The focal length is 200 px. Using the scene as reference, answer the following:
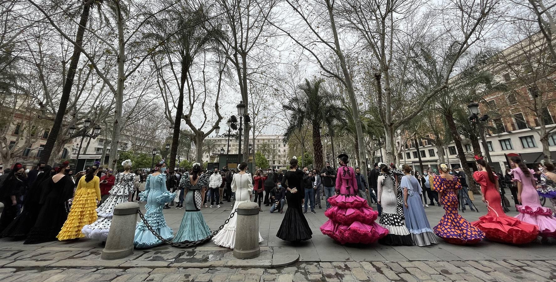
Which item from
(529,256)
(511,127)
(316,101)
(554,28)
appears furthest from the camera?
(511,127)

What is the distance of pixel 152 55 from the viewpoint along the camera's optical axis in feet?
37.9

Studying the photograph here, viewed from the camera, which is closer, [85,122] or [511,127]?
[85,122]

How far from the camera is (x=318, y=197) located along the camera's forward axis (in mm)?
10352

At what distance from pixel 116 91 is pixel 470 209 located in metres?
19.3

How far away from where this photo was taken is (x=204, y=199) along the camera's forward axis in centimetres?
1028

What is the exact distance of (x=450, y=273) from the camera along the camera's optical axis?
10.2 ft

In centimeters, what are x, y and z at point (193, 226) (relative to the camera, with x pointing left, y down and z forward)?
(203, 205, 468)

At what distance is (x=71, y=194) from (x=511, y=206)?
1731cm

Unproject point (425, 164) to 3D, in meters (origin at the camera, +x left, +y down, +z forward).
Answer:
(-30.95, 4.98, 41.06)

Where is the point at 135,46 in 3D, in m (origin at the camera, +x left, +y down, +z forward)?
(8.14, -5.39, 11.12)

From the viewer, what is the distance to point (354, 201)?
14.2 ft

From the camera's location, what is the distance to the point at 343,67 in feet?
27.5

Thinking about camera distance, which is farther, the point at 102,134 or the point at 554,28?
the point at 102,134

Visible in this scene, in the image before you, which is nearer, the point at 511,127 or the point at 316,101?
the point at 316,101

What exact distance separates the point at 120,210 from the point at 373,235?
511cm

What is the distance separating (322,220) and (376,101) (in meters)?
15.1

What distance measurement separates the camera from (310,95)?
48.4 ft

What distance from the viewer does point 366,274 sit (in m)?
3.11

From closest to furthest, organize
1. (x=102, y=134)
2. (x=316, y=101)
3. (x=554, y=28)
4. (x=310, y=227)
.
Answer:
(x=310, y=227)
(x=554, y=28)
(x=316, y=101)
(x=102, y=134)

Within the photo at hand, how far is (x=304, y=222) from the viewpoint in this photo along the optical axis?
456cm

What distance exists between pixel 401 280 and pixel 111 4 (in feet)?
46.6

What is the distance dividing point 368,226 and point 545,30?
13.5 meters
